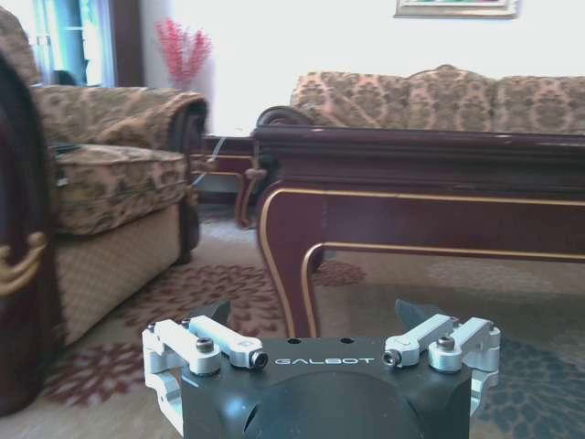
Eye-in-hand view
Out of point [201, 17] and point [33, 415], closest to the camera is point [33, 415].
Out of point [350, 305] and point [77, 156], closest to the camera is point [77, 156].
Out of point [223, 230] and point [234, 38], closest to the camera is point [223, 230].
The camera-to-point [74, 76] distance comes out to 2.52 meters.
